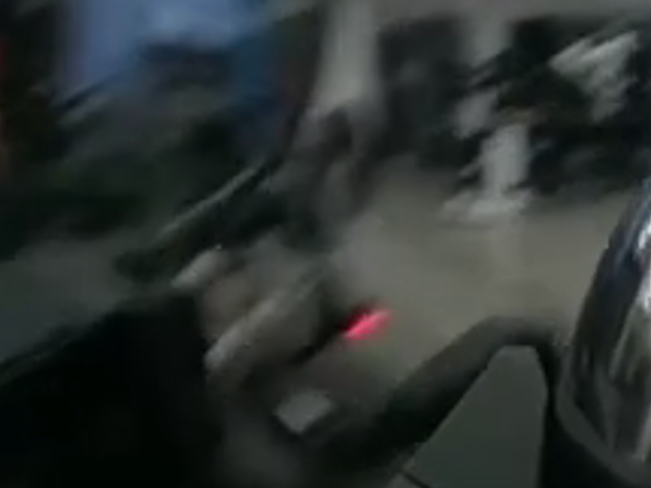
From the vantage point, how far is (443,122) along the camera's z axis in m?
5.546

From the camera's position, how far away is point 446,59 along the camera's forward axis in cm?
545.0

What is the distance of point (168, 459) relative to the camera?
7.36 inches

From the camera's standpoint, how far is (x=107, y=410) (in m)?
0.178

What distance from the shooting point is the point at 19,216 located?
0.236 metres

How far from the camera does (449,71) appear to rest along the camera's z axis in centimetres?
546.2

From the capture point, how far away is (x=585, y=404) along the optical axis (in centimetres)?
7.8

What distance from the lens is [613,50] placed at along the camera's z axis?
523.6cm

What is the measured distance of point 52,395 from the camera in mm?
172
